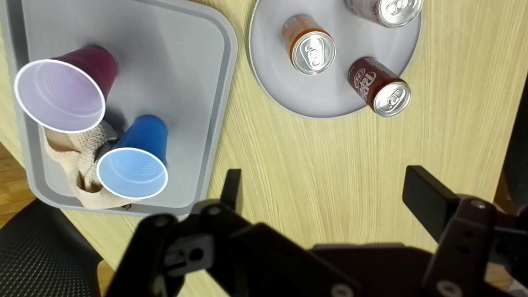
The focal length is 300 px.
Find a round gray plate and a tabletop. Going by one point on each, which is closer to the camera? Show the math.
Round gray plate: at (317, 93), depth ≈ 51.2 cm
Tabletop: at (296, 165), depth ≈ 59.6 cm
Compare the depths: 51.2 < 59.6
Closer to the camera: round gray plate
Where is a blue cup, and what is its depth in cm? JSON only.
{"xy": [136, 160], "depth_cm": 47.8}
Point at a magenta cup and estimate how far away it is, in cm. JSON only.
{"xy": [72, 84], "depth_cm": 42.5}
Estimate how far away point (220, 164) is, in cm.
57.3
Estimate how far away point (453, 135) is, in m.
0.600
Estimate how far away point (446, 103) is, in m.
0.558
